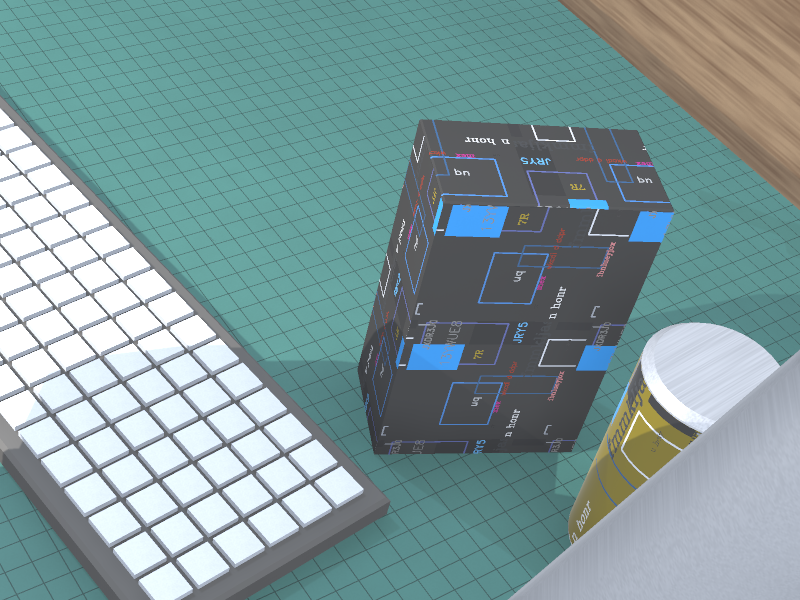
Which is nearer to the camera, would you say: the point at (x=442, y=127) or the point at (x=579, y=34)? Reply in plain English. It looks like the point at (x=442, y=127) is nearer.
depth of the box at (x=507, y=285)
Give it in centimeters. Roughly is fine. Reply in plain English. About 60 centimeters from the camera.
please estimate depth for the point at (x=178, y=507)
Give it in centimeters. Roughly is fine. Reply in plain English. 61 centimeters or so.
